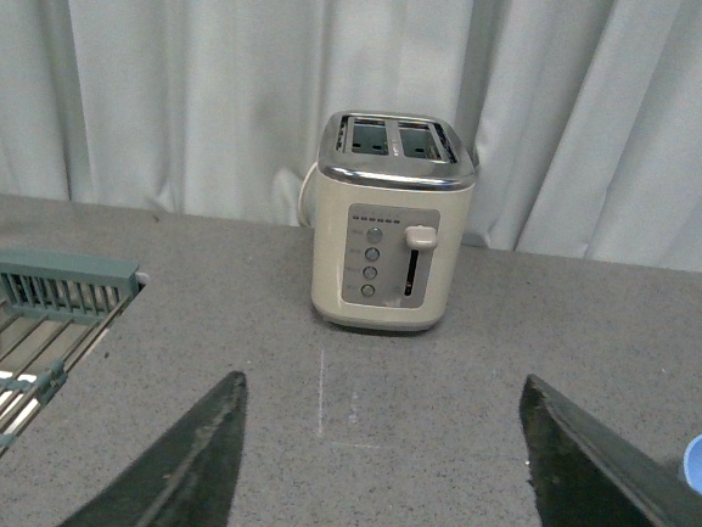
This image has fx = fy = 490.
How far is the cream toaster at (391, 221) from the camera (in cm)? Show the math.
Real span ≈ 14.3 cm
Endpoints: (315, 217), (464, 226)
Apparent span = √((464 − 315)² + (226 − 217)²) = 149 px
Distance = focal length × real span / apparent span = 490 × 14.3 / 149 = 47.0 cm
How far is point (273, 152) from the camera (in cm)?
70.8
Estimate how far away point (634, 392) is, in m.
0.484
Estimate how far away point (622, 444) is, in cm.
7.8
